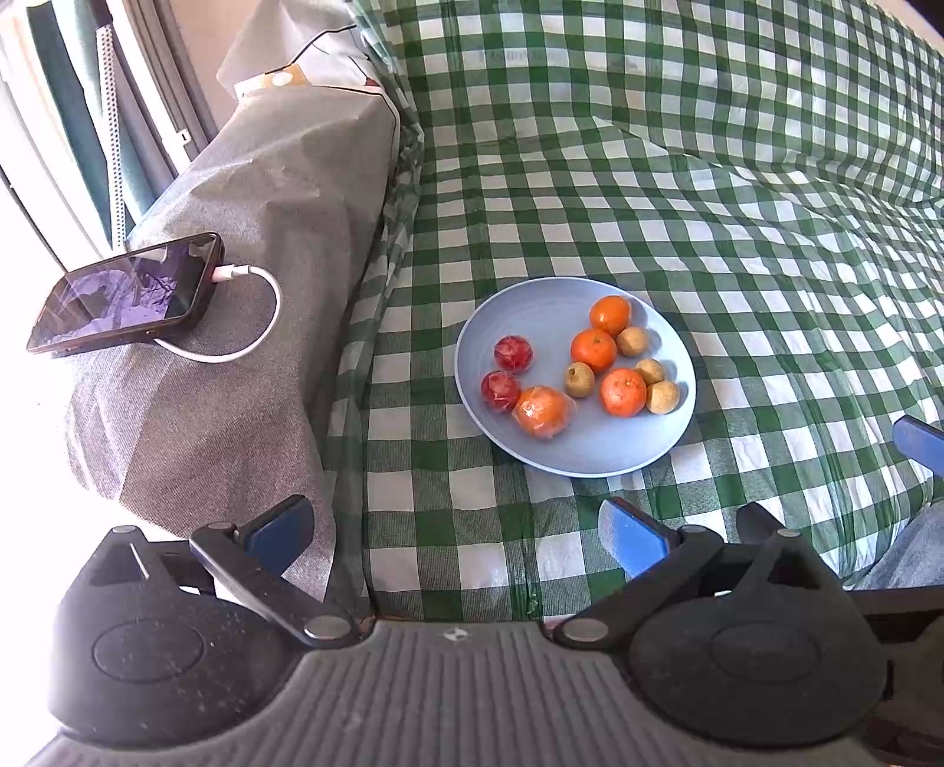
Operator: Splitting the image down the middle and listing items per half, on which half's list, left or right, does the checked cloth seen at x=709, y=206 not appear?
Robot: Left.
Operator: Suppose the gripper picks items starting from the bottom of the frame and working up. Which of the wrapped orange fruit seen at x=542, y=410 or the phone does it pick first?
Robot: The wrapped orange fruit.
Operator: If the camera faces along -z, as in OpenGL, which would have the smaller z coordinate, the wrapped orange fruit seen at x=542, y=410 or the phone?
Robot: The wrapped orange fruit.
Operator: If the phone swapped spots with whatever lies at the centre of the frame, would the centre item head right or left?
Robot: Left.
Operator: If you listed the objects in the order a Hebrew reader scans a line, which comes last, the phone or the wrapped orange fruit seen at x=542, y=410?
Robot: The phone.
